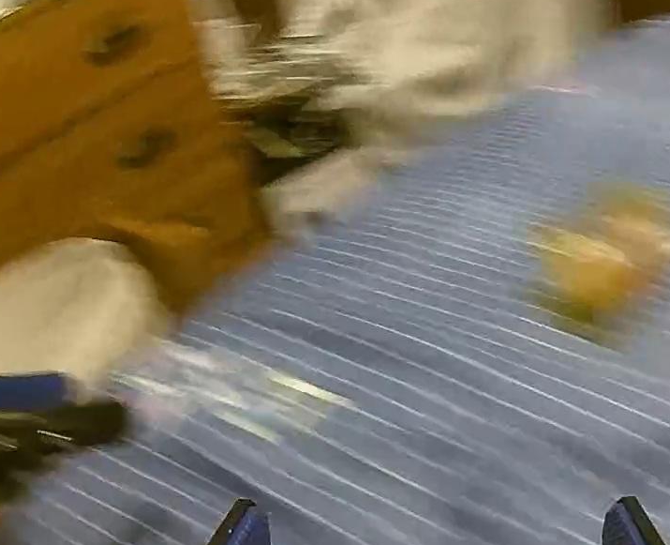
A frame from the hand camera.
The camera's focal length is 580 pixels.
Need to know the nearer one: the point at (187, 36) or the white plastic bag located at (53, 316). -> The white plastic bag located at (53, 316) is the nearer one.
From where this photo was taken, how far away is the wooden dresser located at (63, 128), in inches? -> It's roughly 32 inches from the lens.
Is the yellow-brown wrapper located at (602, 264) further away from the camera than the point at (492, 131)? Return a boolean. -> False
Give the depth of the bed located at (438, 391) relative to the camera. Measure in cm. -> 28 centimetres.
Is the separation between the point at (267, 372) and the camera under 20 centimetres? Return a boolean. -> False
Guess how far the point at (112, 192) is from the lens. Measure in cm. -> Its depth is about 89 centimetres.
